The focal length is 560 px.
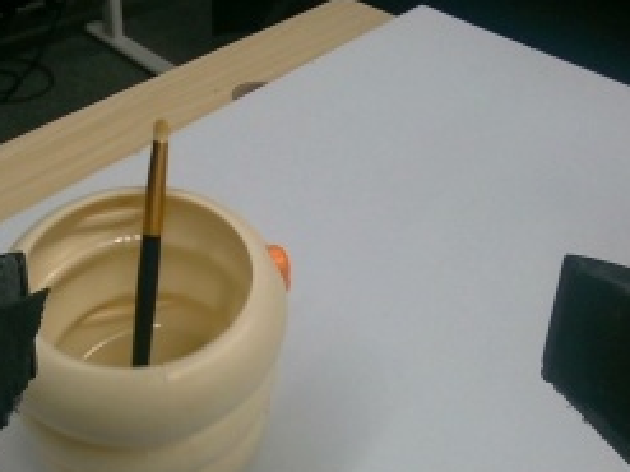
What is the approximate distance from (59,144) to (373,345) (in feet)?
0.93

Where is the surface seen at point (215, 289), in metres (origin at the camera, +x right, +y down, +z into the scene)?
(-0.043, 0.023, 0.235)

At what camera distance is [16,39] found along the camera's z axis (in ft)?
5.73

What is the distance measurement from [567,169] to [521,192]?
0.177ft

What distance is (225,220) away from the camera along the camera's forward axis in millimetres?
206

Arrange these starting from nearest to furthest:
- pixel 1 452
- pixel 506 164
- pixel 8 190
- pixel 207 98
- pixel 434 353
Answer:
pixel 1 452, pixel 434 353, pixel 8 190, pixel 506 164, pixel 207 98

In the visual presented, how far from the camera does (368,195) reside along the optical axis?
385mm

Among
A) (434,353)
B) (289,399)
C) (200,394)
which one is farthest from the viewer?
(434,353)

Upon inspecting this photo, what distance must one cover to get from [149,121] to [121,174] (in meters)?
0.10

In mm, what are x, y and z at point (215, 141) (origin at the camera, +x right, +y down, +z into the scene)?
(-73, -69, 400)

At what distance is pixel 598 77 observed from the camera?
21.68 inches

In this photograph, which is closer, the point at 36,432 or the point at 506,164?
the point at 36,432

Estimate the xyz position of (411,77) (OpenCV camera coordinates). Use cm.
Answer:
(8.3, -13.9, 50.4)

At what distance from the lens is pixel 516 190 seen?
1.353 feet

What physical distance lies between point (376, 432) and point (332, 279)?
0.304 ft

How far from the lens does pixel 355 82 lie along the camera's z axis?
487 millimetres

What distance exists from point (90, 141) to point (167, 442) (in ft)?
1.00

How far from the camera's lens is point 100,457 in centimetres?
17.7

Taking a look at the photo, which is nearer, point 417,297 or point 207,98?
point 417,297

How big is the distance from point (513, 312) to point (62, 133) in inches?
13.57

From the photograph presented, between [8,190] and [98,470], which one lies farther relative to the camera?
[8,190]

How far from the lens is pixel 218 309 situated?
0.24m

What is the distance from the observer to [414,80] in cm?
50.2
